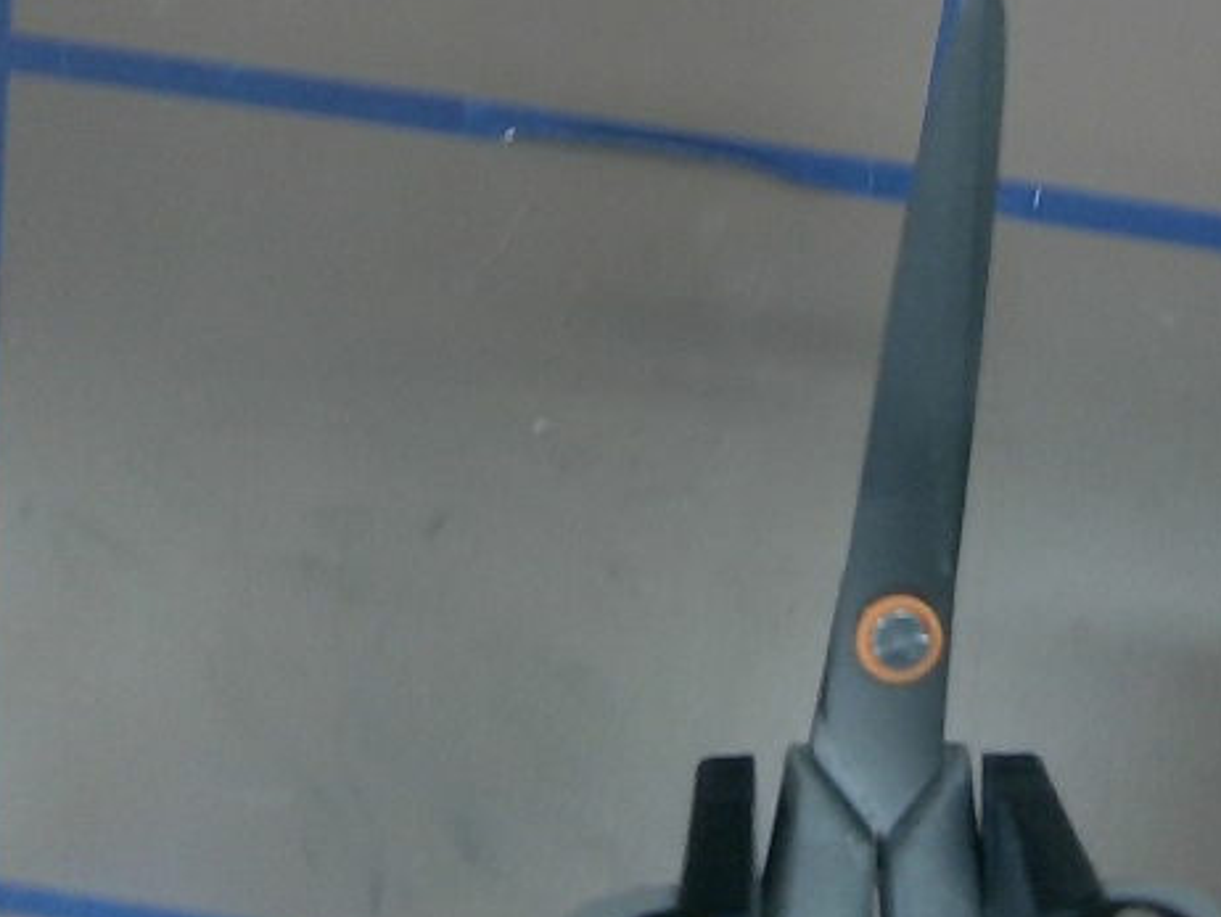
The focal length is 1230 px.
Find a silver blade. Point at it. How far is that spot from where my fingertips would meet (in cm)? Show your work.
Where the fingertips would meet: at (868, 827), depth ≈ 16.0 cm
Silver blade: at (886, 664), depth ≈ 14.9 cm
Forward = object depth - fingertip depth = 14.9 - 16.0 = -1.1 cm
Right of the fingertips ≈ 0.1 cm
Down from the fingertips ≈ -2.4 cm
Total distance = √(forward² + right² + down²) = √((-1.1)² + 0.1² + (-2.4)²) = 2.6 cm
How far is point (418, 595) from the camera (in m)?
0.333
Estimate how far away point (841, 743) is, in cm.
15.0
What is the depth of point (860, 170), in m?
0.314
